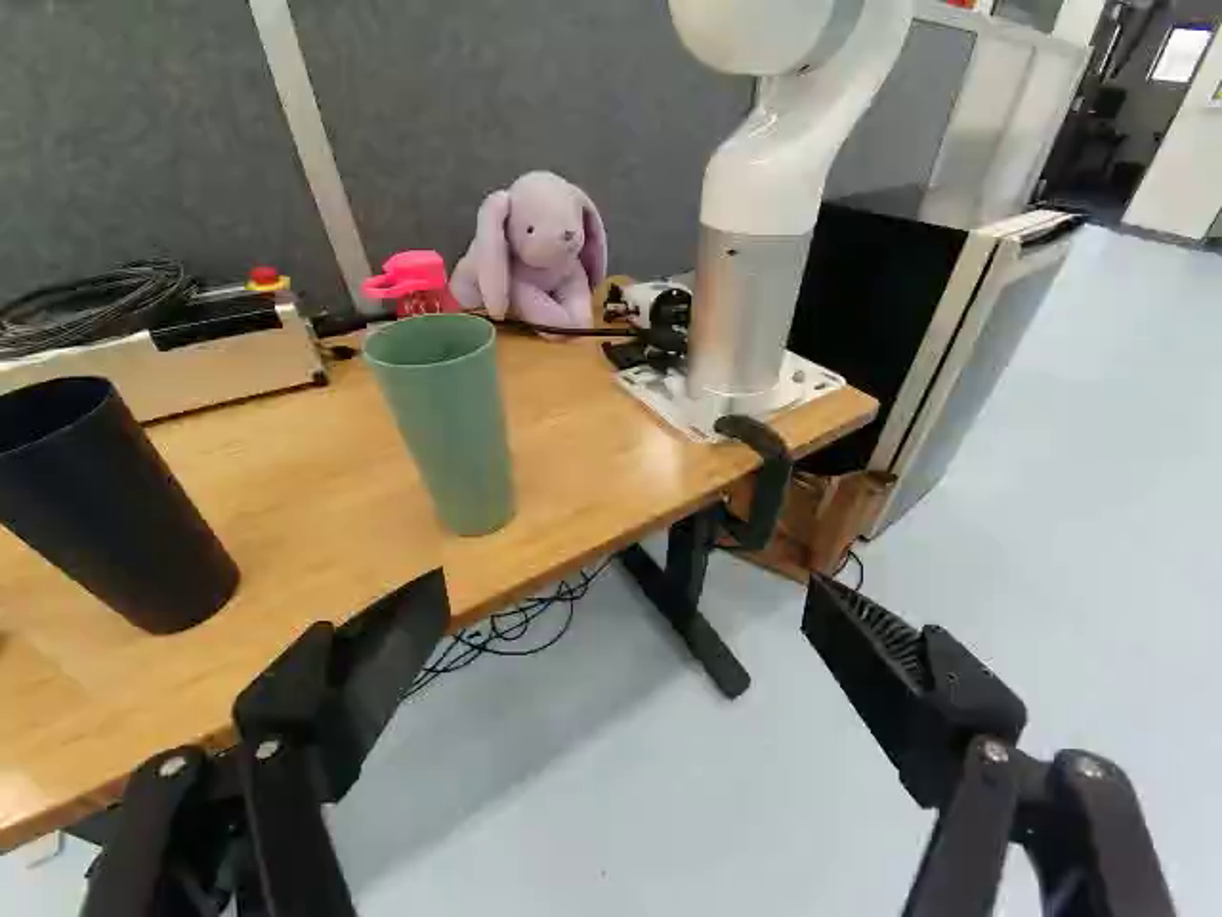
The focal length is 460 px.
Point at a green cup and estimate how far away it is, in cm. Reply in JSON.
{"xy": [455, 428], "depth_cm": 31.1}
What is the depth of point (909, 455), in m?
1.071
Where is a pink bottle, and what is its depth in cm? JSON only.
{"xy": [413, 277], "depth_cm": 42.7}
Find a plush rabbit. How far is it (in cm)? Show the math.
Pixel: (531, 262)
Edge pixels: (477, 232), (603, 268)
Size in the image = sqrt((603 - 477)^2 + (268 - 232)^2) = 131 px
Actual size: about 19.1 cm
Distance = focal length * actual size / size in the image = 460 * 19.1 / 131 = 67.1 cm
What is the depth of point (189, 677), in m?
0.290
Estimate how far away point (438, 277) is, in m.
0.440
